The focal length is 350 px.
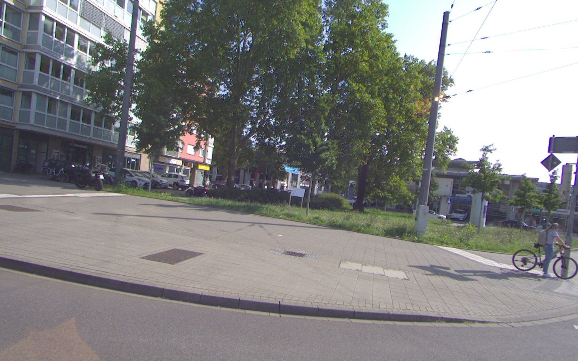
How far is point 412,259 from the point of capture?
10149mm

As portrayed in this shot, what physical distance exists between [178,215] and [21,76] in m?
21.4

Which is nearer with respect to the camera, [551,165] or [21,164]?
[551,165]

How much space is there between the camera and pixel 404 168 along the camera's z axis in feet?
105

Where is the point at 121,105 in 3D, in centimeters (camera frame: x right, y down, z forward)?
(-1159, -500, 2427)

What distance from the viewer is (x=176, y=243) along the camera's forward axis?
8.08 meters

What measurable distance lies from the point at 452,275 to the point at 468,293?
1.67 metres

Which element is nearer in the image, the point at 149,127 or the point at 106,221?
the point at 106,221

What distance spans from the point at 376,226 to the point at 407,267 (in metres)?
7.31

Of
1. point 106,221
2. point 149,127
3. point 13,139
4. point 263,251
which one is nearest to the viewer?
point 263,251

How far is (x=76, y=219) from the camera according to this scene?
385 inches

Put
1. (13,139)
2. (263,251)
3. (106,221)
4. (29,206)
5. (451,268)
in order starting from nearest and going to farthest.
(263,251)
(451,268)
(106,221)
(29,206)
(13,139)

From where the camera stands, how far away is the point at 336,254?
9304 mm

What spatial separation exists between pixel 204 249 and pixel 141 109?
17080 millimetres

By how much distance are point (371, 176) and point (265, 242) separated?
2969 cm

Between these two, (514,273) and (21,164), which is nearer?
(514,273)

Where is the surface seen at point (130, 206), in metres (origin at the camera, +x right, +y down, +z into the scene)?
(-6.27, 1.00, 13.70)

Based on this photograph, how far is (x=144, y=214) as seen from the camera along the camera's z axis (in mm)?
12147

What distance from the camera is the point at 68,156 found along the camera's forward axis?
1217 inches

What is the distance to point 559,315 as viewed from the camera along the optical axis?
6.14 metres

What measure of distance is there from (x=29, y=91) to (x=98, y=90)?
718 cm

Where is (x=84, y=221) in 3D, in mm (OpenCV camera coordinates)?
(-5740, 1119, 9652)

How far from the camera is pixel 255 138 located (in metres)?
34.9
